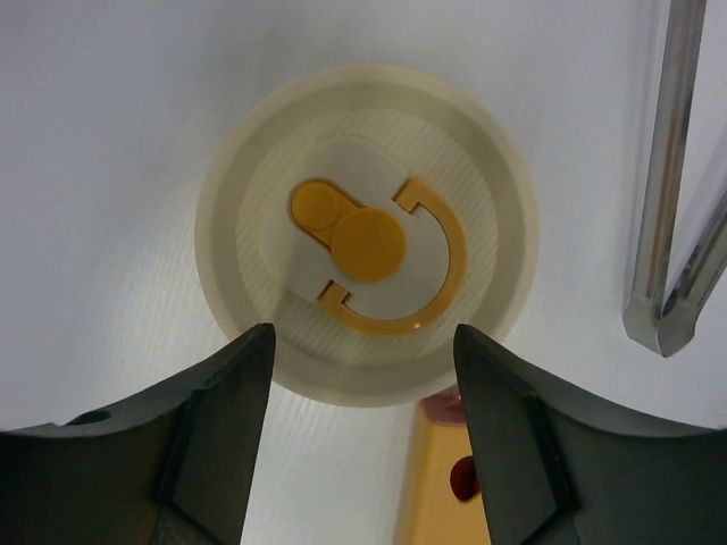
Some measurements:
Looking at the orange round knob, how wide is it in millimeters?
24 mm
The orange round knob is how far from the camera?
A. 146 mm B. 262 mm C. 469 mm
A. 146 mm
